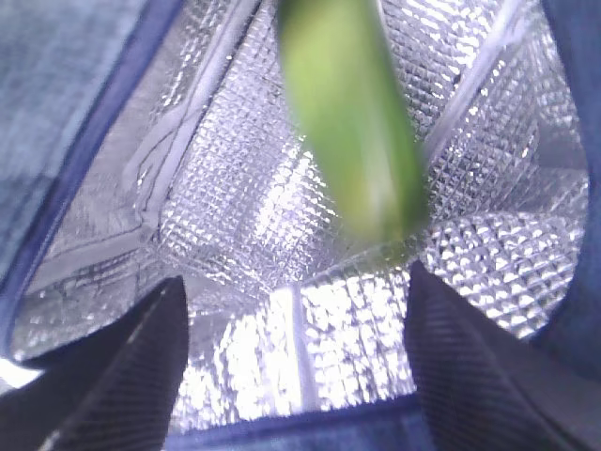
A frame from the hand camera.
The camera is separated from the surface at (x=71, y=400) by 6.8 centimetres.
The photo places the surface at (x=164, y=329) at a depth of 10.0 centimetres.
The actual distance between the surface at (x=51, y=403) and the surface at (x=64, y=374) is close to 0.9 centimetres.
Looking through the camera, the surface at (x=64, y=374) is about 7.5 centimetres away.
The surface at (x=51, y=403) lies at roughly 6.7 centimetres from the camera.
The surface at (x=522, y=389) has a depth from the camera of 7.0 centimetres.
